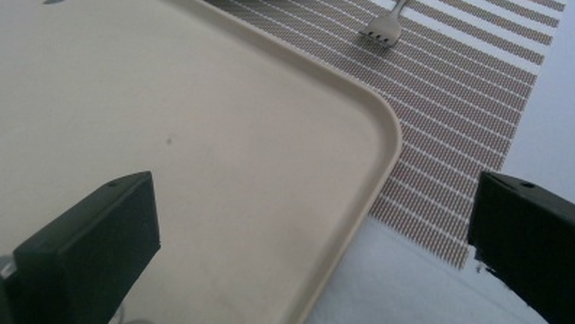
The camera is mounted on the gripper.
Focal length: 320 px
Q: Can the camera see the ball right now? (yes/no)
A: no
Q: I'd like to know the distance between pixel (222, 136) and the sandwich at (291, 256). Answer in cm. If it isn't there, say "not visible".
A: not visible
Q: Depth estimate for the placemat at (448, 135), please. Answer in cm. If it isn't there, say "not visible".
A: 18.8cm
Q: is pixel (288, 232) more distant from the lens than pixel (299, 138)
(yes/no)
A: no
